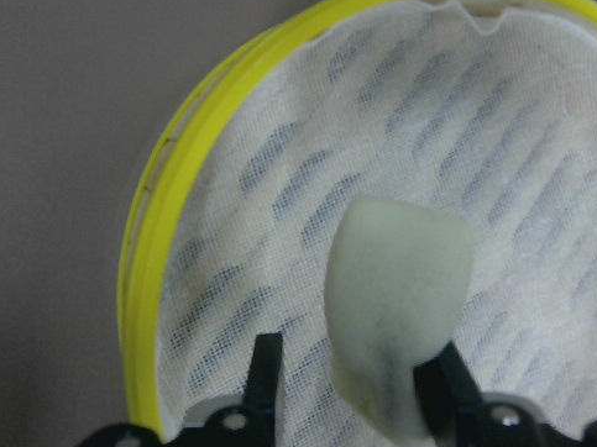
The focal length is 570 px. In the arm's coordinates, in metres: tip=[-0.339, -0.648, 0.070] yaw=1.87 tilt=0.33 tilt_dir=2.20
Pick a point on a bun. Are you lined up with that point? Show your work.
Bun: at (398, 284)
Spot straight below the gripper: (352, 367)
Gap right in the picture ~ 0.010 m
Gap up in the picture ~ 0.024 m
Picture right, in the arm's axes = (cos(yaw), sin(yaw)) = (cos(1.87), sin(1.87)) = (-0.295, 0.956)
Picture up, in the arm's axes = (-sin(yaw), cos(yaw)) = (-0.956, -0.295)
Move = gap right * picture right + gap up * picture up = 0.010 * (-0.295, 0.956) + 0.024 * (-0.956, -0.295) = (-0.026, 0.002) m
New position = tip + move = (-0.339, -0.648) + (-0.026, 0.002) = (-0.365, -0.646) m
Distance to move = sqrt((-0.026)**2 + 0.002**2) = 0.026 m
Lined up (within 0.02 m)? 0.026 >= 0.02, so no
